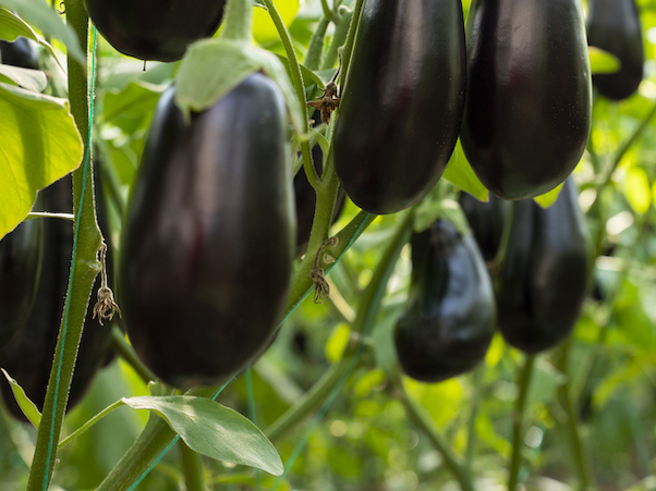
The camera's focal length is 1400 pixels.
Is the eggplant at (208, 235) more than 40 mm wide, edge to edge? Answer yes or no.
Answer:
Yes
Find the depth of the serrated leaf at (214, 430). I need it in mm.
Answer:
~928 mm
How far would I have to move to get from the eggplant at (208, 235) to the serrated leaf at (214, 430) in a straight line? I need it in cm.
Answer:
~29.6 cm
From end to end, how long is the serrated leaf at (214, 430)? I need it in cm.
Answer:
~11.4 cm
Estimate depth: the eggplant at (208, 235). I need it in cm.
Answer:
~68.1 cm
